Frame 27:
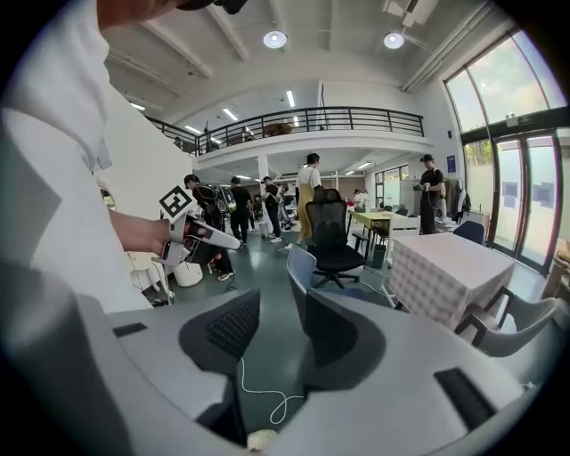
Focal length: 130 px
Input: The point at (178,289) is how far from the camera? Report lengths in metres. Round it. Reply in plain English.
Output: Along the camera's viewing axis, the point at (178,289) is 1.6 m out.
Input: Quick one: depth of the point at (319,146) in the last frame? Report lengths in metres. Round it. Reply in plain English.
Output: The camera is separated from the point at (319,146) in the last frame by 3.3 m.
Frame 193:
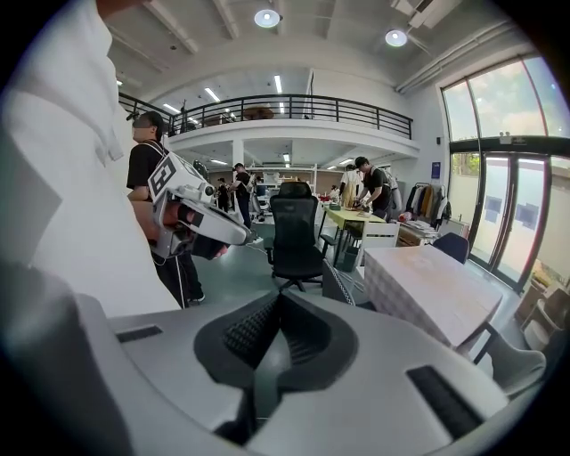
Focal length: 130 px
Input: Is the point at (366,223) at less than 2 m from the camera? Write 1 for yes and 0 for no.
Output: 1
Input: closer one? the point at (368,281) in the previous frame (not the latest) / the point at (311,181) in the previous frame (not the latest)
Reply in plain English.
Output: Measured from the camera, the closer of the point at (368,281) in the previous frame (not the latest) and the point at (311,181) in the previous frame (not the latest) is the point at (368,281) in the previous frame (not the latest).
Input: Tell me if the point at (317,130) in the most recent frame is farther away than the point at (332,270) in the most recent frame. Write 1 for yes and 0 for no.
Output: 1
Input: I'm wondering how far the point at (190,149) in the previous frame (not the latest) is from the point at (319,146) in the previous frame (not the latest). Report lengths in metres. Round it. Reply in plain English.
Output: Straight-line distance, the point at (319,146) in the previous frame (not the latest) to the point at (190,149) in the previous frame (not the latest): 4.5 m.
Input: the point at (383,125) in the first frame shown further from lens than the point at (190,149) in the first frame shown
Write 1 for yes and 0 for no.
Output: 0
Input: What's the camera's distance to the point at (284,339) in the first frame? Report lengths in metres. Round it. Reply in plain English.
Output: From the lens, the point at (284,339) in the first frame is about 0.9 m away.
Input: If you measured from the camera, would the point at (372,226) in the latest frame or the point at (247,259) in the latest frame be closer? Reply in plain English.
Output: Between the point at (372,226) in the latest frame and the point at (247,259) in the latest frame, the one that comes first in depth is the point at (372,226) in the latest frame.
